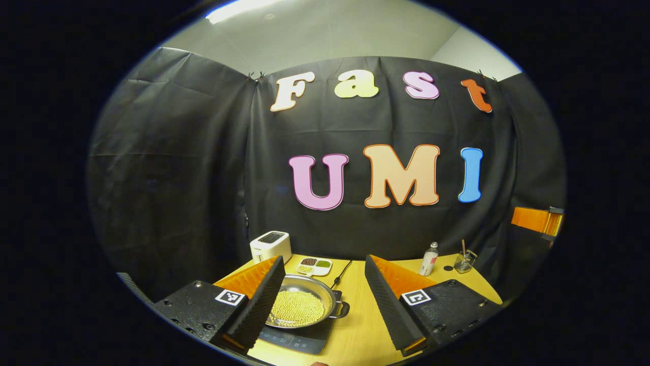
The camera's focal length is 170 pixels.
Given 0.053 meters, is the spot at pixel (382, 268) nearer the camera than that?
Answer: Nope.
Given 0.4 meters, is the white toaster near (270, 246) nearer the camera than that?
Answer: Nope.
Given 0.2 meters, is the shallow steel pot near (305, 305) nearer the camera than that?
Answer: Nope.
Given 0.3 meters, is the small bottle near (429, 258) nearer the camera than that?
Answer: Nope.
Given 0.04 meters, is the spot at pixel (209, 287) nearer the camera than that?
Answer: Nope.
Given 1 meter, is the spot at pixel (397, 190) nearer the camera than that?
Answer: Yep.
